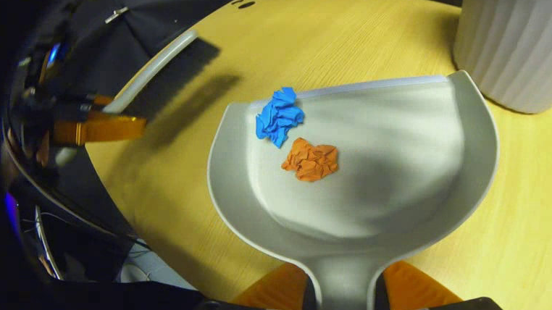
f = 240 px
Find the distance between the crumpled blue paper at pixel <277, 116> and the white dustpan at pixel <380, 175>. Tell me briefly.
Estimated: 4.0 inches.
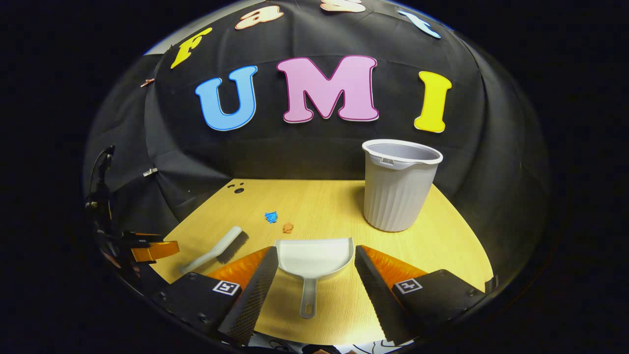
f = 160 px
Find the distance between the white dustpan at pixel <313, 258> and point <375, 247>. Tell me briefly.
Estimated: 6.6 inches.
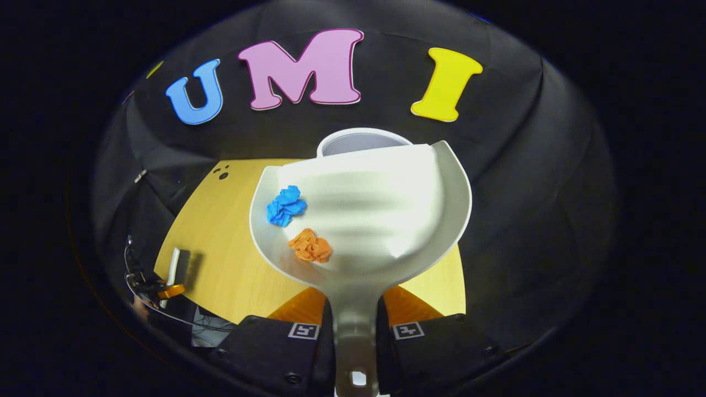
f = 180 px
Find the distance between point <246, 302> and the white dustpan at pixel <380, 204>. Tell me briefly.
Estimated: 16.7 inches.
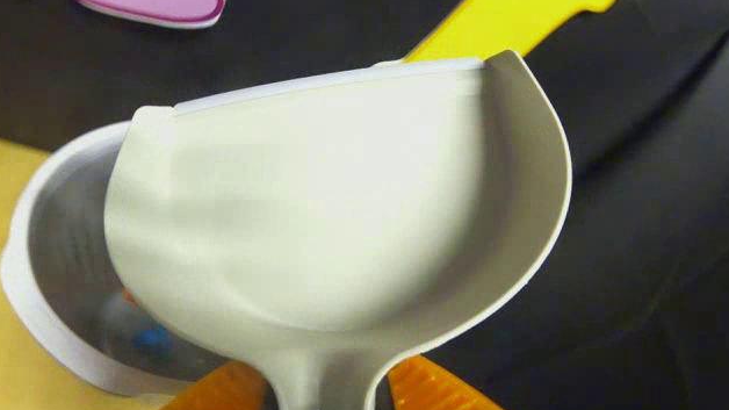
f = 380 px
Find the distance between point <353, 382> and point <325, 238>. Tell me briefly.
Estimated: 3.0 inches.
